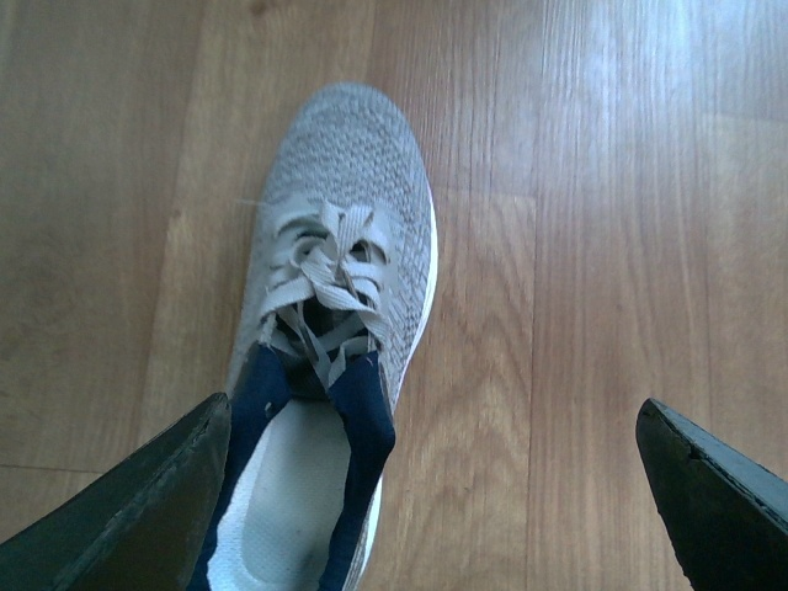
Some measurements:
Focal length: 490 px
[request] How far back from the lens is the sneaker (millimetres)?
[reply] ~178 millimeters.
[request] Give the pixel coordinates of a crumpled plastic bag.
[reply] Not in this picture.
